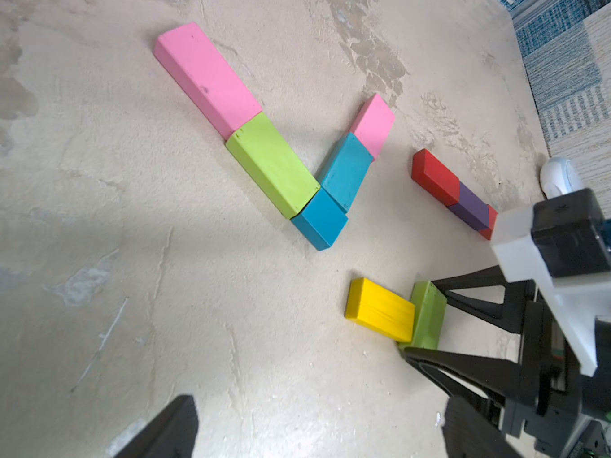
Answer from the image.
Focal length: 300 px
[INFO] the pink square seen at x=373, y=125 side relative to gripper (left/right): right
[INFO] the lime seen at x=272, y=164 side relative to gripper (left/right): left
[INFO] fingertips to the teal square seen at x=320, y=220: 3 mm left, then 9 mm up, then 124 mm forward
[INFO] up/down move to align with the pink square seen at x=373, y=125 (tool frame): 55 mm up
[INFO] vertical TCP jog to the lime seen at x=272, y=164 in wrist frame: 44 mm up
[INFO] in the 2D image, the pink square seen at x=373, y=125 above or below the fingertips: above
